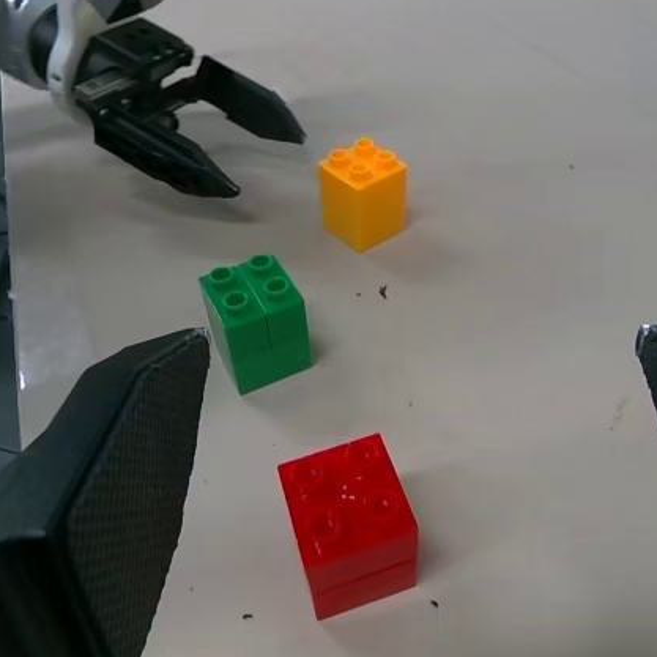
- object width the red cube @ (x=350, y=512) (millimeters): 29
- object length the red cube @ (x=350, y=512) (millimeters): 43
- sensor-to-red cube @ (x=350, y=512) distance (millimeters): 159
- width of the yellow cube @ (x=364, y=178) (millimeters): 40
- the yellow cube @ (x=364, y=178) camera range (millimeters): 277
